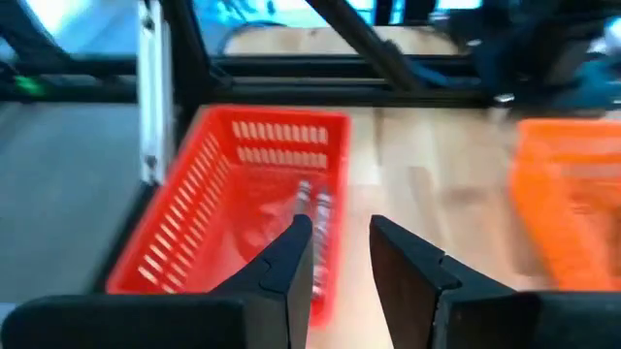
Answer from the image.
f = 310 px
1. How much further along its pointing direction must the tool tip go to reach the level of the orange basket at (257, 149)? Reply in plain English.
The gripper's remaining advance to be level with the orange basket at (257, 149) is 16.1 centimetres.
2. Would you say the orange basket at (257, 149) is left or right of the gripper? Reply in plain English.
To reach the orange basket at (257, 149), the hand has to go left.
